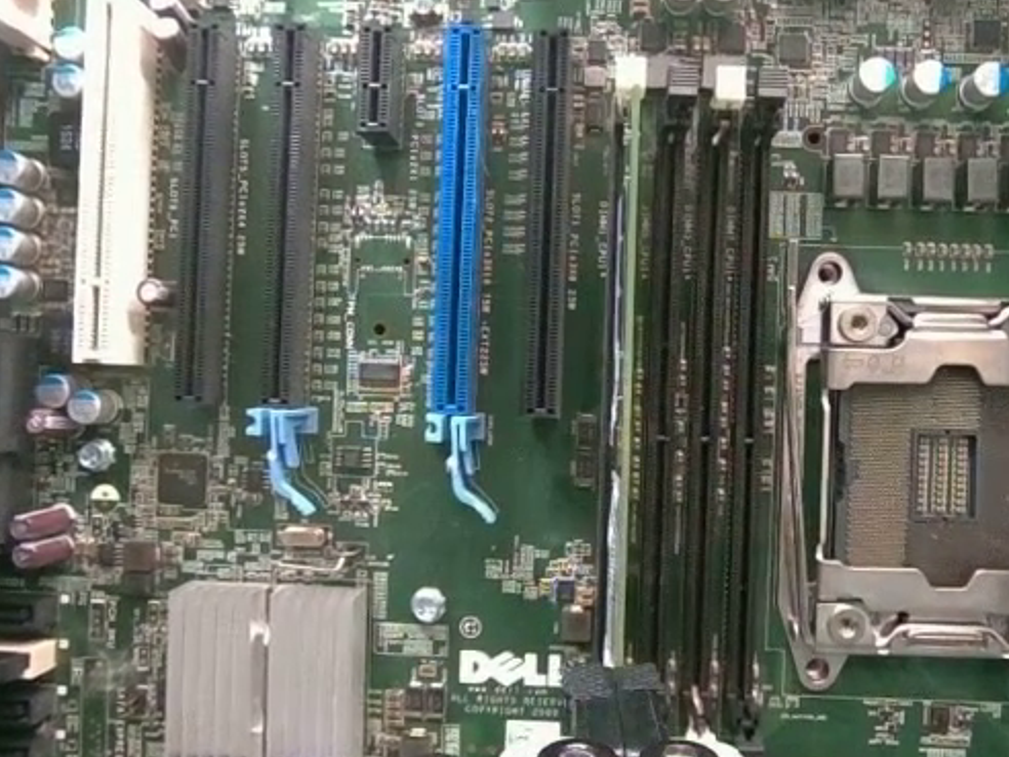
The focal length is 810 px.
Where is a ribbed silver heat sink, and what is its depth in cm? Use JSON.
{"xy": [261, 675], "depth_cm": 18.7}
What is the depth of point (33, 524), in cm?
18.6
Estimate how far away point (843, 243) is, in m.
0.193
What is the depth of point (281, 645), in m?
0.184
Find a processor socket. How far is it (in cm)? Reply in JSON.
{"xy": [946, 472], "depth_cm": 18.9}
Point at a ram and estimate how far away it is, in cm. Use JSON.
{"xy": [630, 382], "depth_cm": 18.8}
